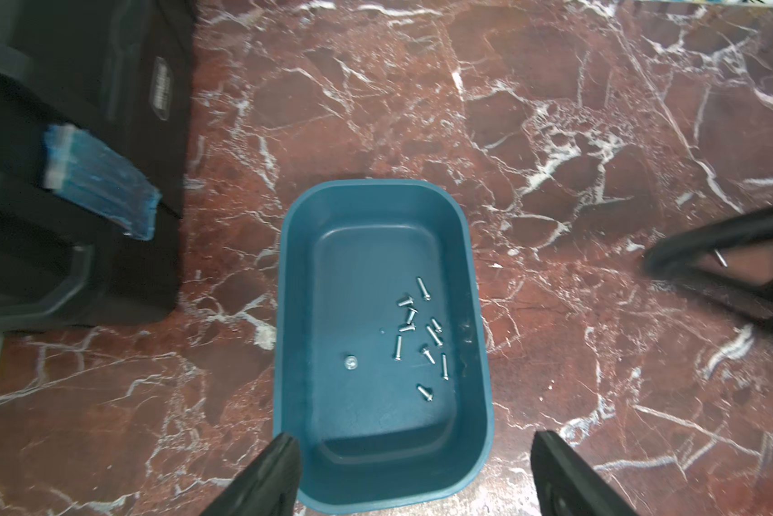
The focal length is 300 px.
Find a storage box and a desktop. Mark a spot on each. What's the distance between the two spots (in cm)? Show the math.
Storage box: at (358, 263), depth ~ 32.2 cm
Desktop: at (592, 141), depth ~ 41.2 cm
Gap in the image plane ~ 34.0 cm
Depth gap = 41.2 - 32.2 = 9.0 cm
Straight-line distance = sqrt(gap in the image plane**2 + depth gap**2) = sqrt(34.0**2 + 9.0**2) = 35.2 cm
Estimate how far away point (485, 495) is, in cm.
28.2
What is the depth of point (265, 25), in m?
0.399
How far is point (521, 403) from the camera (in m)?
0.309
